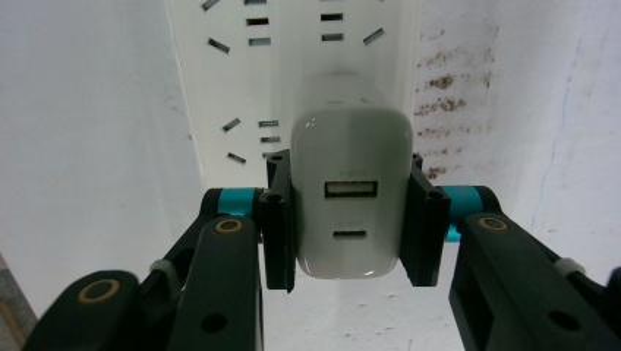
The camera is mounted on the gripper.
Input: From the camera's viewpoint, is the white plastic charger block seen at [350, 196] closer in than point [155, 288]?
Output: No.
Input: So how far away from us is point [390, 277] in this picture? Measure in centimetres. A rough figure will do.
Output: 19 centimetres.
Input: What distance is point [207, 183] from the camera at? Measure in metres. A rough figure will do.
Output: 0.13 metres.
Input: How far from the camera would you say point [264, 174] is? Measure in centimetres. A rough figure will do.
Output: 13 centimetres.
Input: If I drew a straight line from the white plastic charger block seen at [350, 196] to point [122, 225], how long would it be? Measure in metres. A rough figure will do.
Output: 0.14 metres.
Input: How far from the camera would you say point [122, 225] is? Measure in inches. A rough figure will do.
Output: 7 inches.
